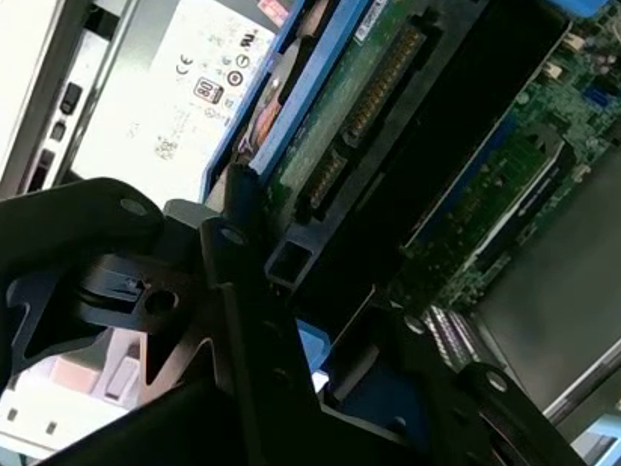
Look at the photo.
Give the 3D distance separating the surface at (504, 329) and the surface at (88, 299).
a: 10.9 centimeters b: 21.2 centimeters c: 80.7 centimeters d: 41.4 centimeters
d
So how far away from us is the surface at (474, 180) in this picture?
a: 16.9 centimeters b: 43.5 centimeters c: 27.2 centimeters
b
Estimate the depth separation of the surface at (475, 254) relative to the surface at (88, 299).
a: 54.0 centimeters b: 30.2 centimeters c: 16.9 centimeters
b
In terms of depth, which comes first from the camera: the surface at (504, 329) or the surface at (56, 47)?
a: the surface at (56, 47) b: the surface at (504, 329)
a
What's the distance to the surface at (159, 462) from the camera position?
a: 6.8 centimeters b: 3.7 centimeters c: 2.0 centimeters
a
